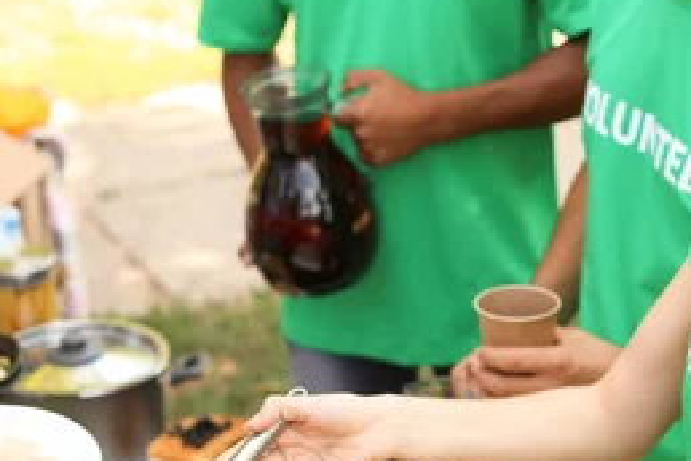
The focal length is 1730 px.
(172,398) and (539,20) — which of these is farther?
(172,398)

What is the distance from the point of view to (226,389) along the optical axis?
22.0 feet

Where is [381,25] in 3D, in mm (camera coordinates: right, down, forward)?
(92, -514, 4354)

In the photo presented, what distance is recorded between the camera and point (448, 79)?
4335 mm

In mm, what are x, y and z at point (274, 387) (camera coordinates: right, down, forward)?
(-275, 608, 6693)

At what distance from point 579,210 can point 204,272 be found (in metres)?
4.09

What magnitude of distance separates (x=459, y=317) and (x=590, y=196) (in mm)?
871

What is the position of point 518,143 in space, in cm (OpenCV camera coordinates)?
(45, -22, 445)

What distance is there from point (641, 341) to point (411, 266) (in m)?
1.53

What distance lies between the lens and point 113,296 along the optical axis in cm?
767

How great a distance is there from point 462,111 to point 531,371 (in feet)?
3.81

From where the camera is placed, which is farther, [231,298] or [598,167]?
[231,298]

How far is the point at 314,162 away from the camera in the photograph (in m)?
4.10

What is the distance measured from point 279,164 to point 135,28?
7021mm

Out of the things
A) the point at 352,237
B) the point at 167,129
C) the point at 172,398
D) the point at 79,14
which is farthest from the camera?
the point at 79,14

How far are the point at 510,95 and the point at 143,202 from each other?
4591mm

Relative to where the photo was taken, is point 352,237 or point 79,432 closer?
point 79,432

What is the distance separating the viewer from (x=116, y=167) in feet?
29.6

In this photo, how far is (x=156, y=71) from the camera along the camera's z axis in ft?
33.6

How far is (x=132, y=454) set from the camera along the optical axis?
4.03m

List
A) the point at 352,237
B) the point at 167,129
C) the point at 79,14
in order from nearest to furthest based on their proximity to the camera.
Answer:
the point at 352,237 → the point at 167,129 → the point at 79,14

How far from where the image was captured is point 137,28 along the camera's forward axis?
10929mm

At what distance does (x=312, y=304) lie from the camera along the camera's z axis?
460 centimetres
